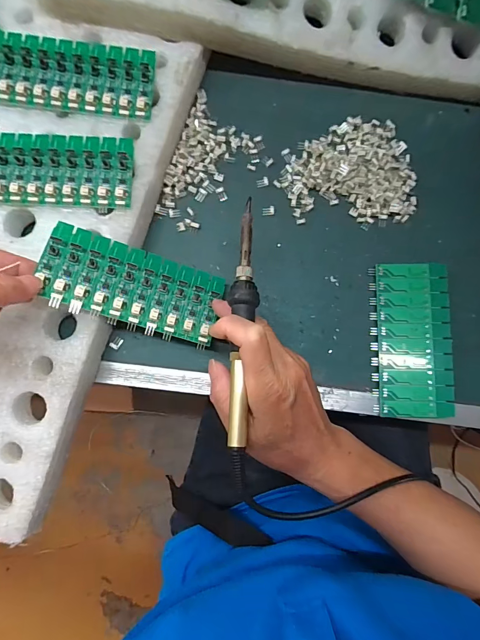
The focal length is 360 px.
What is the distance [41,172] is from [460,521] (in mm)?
436

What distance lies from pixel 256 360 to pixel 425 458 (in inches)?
14.08

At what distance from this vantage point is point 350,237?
0.34 meters

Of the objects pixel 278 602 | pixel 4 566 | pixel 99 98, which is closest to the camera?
pixel 278 602

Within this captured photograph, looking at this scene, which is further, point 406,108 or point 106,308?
point 406,108

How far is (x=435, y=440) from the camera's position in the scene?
1083mm

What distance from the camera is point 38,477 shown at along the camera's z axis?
27.6 centimetres

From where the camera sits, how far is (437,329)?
309 mm

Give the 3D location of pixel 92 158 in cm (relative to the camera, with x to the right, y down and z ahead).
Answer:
(-12.1, -13.2, 31.2)

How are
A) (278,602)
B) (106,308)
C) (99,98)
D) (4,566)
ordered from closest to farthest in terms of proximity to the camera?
1. (278,602)
2. (106,308)
3. (99,98)
4. (4,566)

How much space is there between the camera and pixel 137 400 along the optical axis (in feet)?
3.10

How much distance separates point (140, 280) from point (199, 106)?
18.5 cm

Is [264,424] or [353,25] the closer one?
[264,424]

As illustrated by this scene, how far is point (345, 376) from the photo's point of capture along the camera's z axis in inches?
12.46

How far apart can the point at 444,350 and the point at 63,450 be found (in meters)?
0.33

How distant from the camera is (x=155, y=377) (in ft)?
1.05

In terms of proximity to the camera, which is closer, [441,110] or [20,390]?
[20,390]

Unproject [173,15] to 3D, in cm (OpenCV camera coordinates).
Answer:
(-5.3, -24.8, 31.3)

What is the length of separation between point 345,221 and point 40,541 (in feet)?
3.80

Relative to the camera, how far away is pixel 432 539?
0.25m

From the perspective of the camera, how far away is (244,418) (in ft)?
0.79

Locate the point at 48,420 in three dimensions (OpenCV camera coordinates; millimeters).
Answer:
(-150, 81, 284)

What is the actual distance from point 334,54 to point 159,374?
327 millimetres
